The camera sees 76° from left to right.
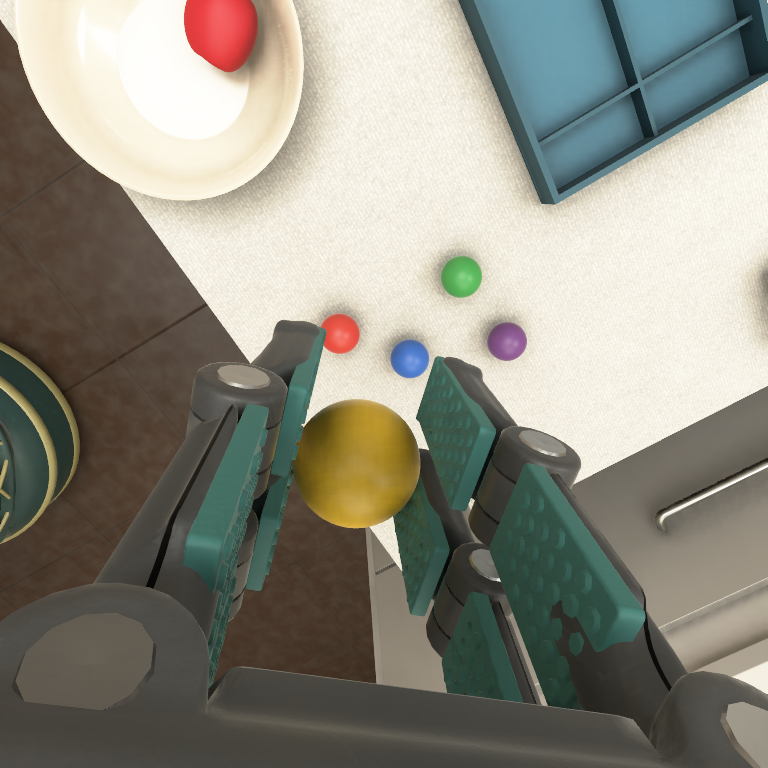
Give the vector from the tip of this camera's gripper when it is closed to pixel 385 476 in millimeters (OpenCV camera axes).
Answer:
(6, 5, -12)

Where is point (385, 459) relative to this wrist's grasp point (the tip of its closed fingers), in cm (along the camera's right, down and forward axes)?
(0.6, 0.1, -1.2)

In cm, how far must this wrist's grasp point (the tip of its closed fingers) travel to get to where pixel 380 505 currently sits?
1.7

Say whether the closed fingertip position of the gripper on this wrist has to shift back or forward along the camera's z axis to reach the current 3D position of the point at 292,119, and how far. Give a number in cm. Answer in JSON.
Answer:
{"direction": "forward", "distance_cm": 19.1}

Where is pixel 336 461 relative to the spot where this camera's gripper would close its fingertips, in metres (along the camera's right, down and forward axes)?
(-0.005, 0.001, -0.013)

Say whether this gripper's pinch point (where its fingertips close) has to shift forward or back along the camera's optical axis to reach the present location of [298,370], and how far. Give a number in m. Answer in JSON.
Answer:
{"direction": "back", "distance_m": 0.029}

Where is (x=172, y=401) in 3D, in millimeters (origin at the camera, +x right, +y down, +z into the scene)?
(-572, 47, 1320)

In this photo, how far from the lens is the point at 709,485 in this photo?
2.545 ft

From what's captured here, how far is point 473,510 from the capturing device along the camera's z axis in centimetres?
10.0

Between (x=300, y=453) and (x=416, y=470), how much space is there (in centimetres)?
3.0

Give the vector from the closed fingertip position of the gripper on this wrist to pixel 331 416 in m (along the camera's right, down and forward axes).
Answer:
(-0.007, -0.009, -0.006)

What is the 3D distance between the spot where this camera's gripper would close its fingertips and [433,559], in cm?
3.4

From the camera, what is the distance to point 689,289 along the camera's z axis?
1.432ft

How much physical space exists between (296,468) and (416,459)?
30mm

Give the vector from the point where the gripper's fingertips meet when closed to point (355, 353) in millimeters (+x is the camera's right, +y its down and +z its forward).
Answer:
(-19, -44, 305)

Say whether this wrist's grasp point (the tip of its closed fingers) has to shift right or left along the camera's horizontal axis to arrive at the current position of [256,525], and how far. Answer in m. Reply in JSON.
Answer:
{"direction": "left", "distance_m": 0.019}

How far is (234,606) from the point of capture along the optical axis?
0.099 meters

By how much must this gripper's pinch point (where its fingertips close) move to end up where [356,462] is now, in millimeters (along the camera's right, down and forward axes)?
(-1, 1, -14)

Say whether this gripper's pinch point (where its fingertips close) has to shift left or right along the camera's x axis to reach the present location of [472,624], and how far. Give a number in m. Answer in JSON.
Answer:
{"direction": "right", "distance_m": 0.023}

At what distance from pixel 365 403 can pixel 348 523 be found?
0.099 feet
